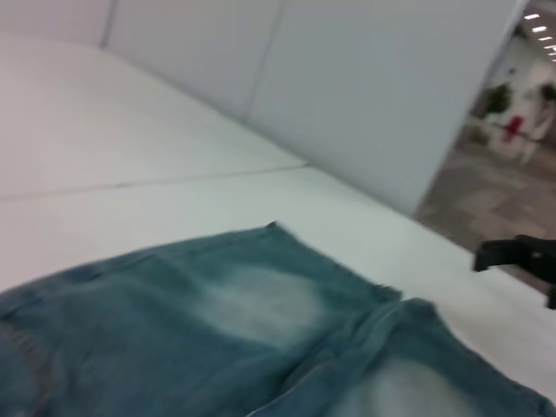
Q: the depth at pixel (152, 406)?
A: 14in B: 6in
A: A: 14in
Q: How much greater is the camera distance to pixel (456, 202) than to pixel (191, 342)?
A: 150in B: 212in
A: A: 150in
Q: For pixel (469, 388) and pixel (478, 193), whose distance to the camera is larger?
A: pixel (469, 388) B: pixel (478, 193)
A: B: pixel (478, 193)
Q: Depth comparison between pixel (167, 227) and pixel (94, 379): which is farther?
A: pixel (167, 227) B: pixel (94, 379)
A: A: pixel (167, 227)
